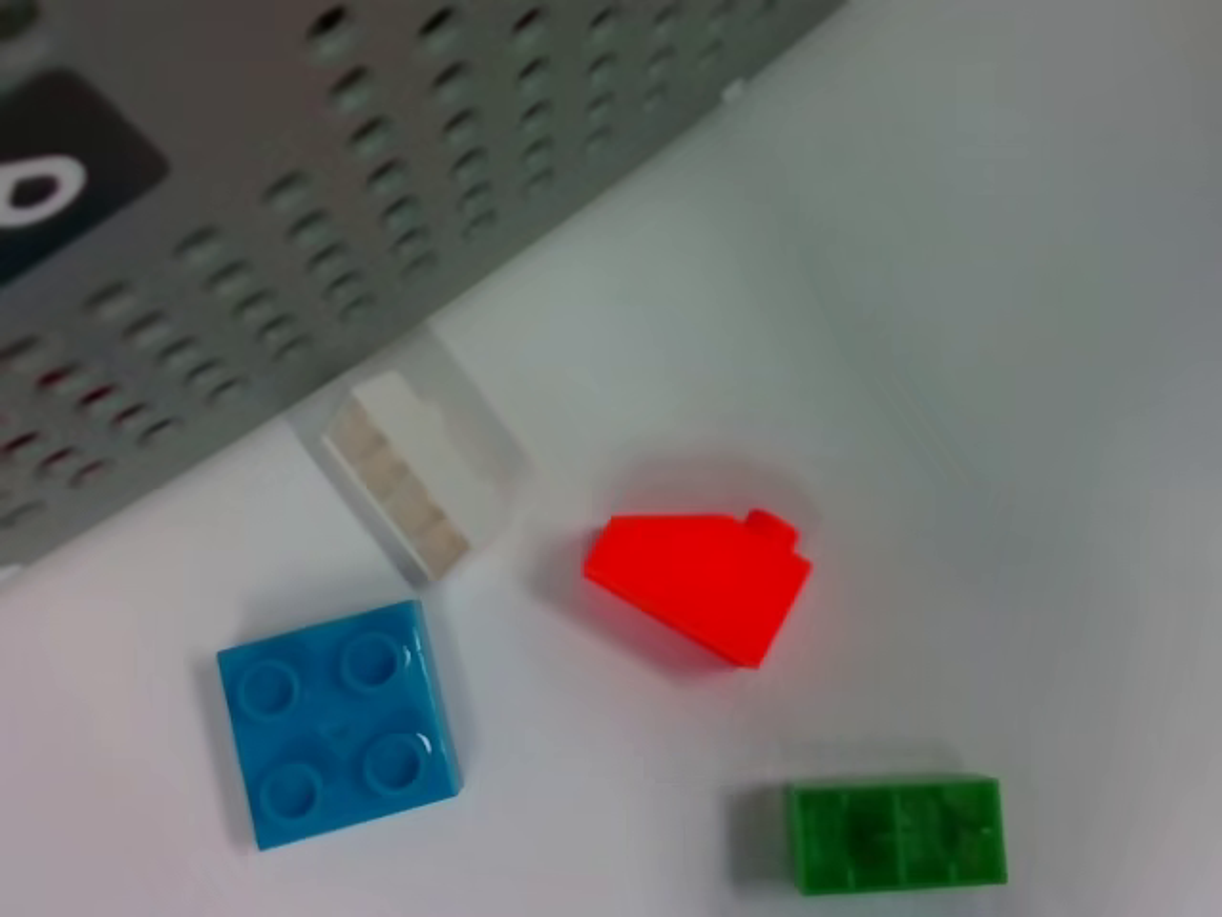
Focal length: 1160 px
1. If a visual-servo error is the green block @ (892, 835)'s pixel position minus the blue square four-stud brick @ (337, 715)'s, does the x part of that error point left or right?
right
2. If the blue square four-stud brick @ (337, 715) and the red block @ (718, 577) got mixed up and traded places, where would the blue square four-stud brick @ (337, 715) sit relative to the red block @ (718, 577) afterward, left or right?
right
3. If someone accidentally deleted half the image and the green block @ (892, 835) survived, which half went, left or right?
left
